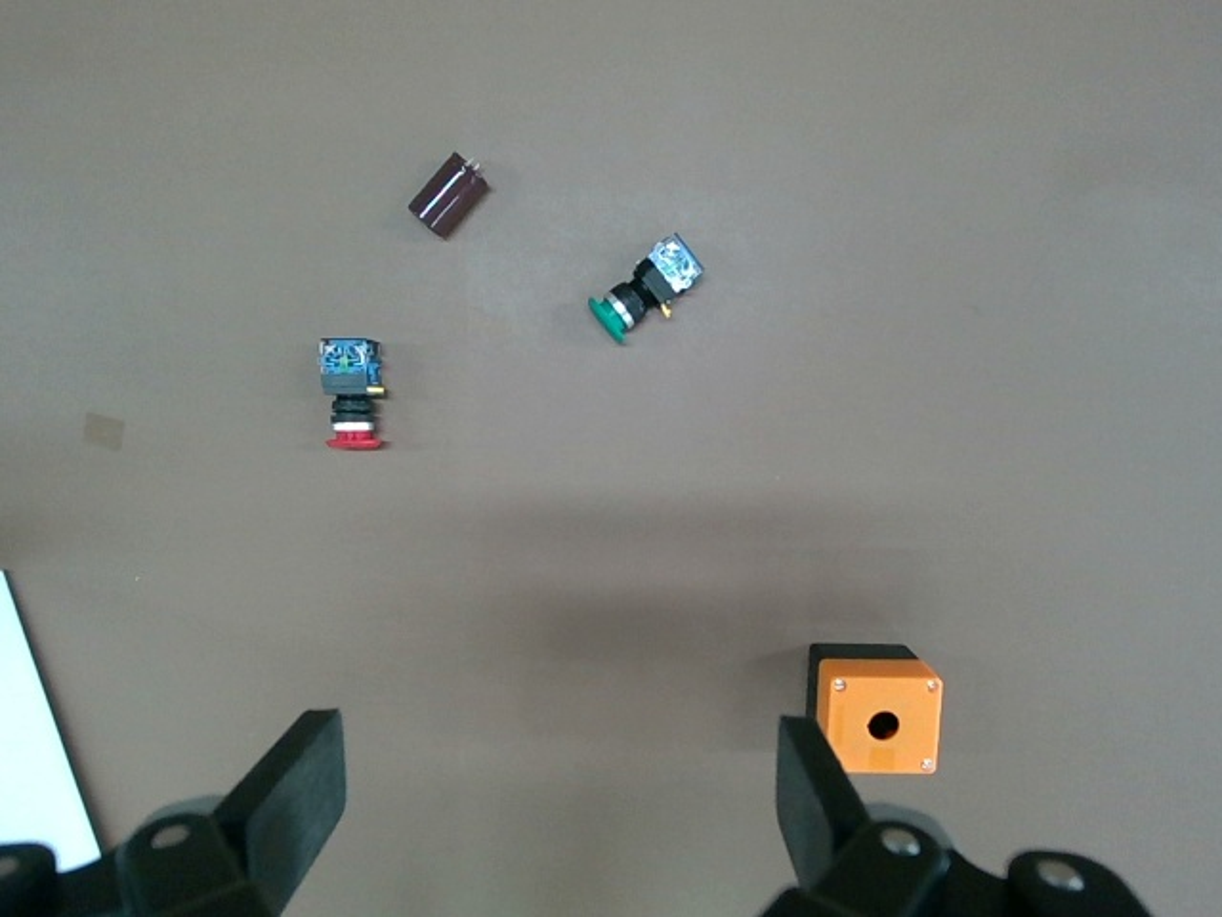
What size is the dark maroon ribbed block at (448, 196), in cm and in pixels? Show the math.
Real size ≈ 5.4 cm
Opposite edges: (424, 224), (475, 165)
Size in the image = √((475 - 424)² + (224 - 165)²) = 78 px
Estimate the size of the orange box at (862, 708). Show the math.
Real size ≈ 9.1 cm
Opposite edges: (807, 707), (941, 710)
Size in the image = √((941 - 807)² + (710 - 707)²) = 134 px
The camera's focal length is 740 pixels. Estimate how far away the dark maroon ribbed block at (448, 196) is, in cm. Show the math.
Depth = focal length · real size / size in the image = 740 · 5.4 / 78 = 51.2 cm
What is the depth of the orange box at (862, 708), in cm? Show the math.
Depth = focal length · real size / size in the image = 740 · 9.1 / 134 = 50.3 cm
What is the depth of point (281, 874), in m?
0.123
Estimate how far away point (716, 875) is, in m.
0.596
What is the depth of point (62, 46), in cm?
52.1
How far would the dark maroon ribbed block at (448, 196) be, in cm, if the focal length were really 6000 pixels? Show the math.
Depth = focal length · real size / size in the image = 6000 · 5.4 / 78 = 415.4 cm
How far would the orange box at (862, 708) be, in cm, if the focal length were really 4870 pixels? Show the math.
Depth = focal length · real size / size in the image = 4870 · 9.1 / 134 = 330.7 cm
